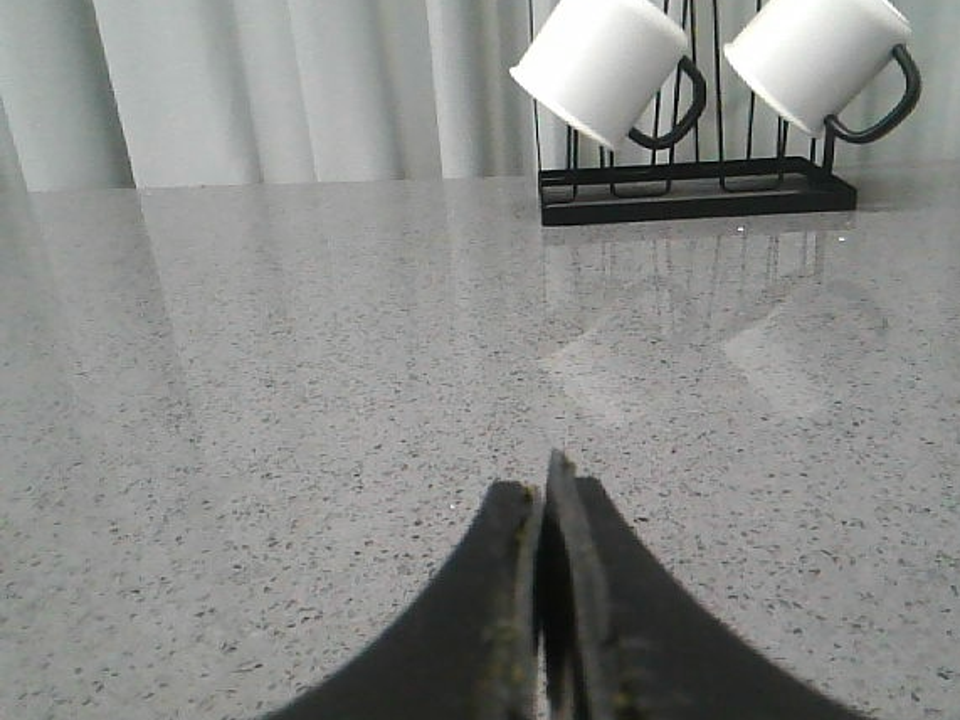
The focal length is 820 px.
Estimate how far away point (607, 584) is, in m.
0.086
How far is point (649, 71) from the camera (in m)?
0.530
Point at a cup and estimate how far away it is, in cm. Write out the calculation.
Pixel: (607, 47)
Edges: (548, 19), (694, 123)
Size in pixels = sqrt((694 - 548)**2 + (123 - 19)**2) = 179 px
Real size ~ 12.3 cm
Distance from the camera = focal length * real size / size in pixels = 820 * 12.3 / 179 = 56.3 cm
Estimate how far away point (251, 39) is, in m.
0.752
